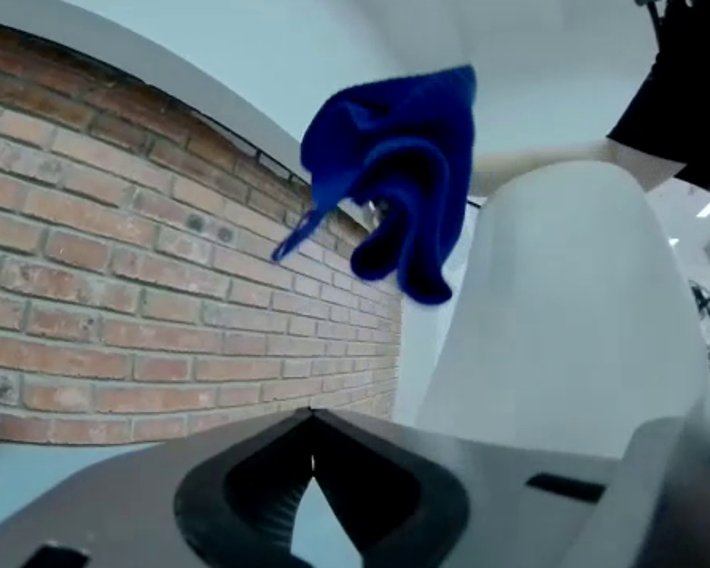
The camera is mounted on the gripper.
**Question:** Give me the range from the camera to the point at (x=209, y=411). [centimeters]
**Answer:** The depth of the point at (x=209, y=411) is 41 cm.

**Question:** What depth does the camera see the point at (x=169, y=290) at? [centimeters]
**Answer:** Seen from the camera, the point at (x=169, y=290) lies at a depth of 36 cm.

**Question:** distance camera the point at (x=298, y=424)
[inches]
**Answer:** The estimated depth of the point at (x=298, y=424) from the camera is 4 in.

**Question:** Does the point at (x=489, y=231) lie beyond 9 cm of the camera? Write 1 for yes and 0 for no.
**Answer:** 1

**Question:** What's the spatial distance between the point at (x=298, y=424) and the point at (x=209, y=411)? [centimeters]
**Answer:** In the real scene, the point at (x=298, y=424) and the point at (x=209, y=411) are separated by 47 cm, point to point.

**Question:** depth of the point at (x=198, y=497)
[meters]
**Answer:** Seen from the camera, the point at (x=198, y=497) lies at a depth of 0.04 m.

